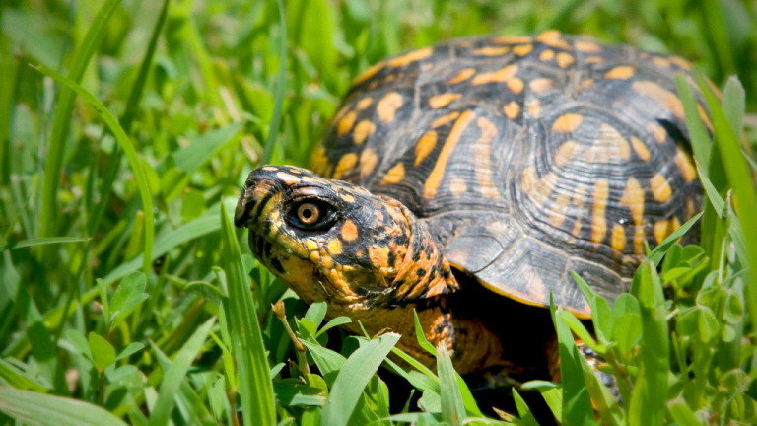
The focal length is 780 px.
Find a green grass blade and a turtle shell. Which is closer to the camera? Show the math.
Green grass blade: at (129, 154), depth ≈ 20.6 cm
Turtle shell: at (526, 158), depth ≈ 24.1 cm
Compare the depths: 20.6 < 24.1
Closer: green grass blade
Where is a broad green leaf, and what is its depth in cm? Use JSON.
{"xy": [127, 297], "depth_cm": 19.3}
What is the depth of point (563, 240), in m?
0.231
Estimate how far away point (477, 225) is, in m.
0.228
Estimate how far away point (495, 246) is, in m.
0.223
